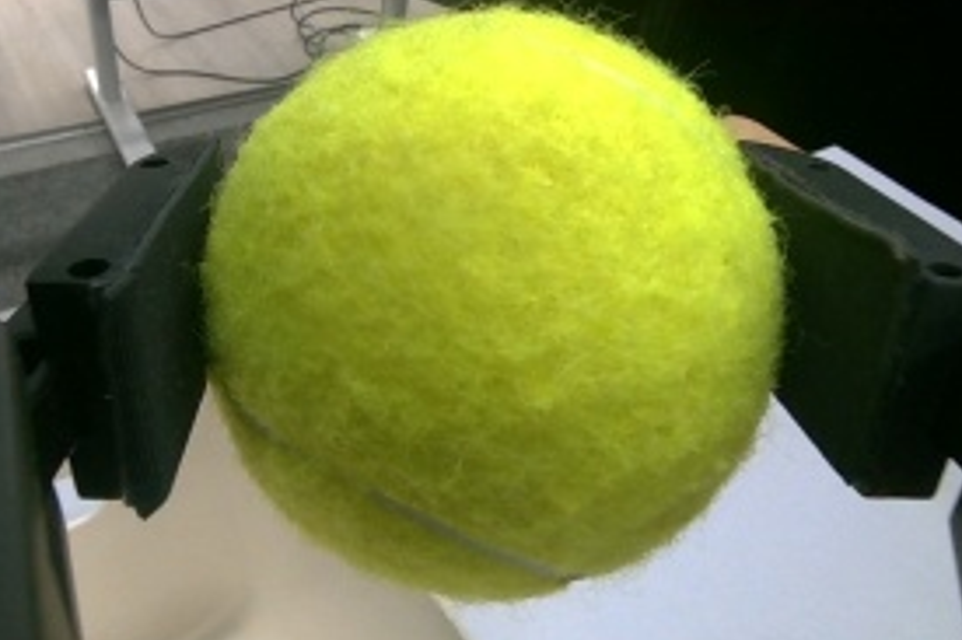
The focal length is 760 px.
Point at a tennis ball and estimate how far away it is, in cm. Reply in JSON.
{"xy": [491, 274], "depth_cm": 7.6}
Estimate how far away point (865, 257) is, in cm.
8.3
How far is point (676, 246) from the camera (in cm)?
7.8
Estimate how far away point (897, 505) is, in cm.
39.5
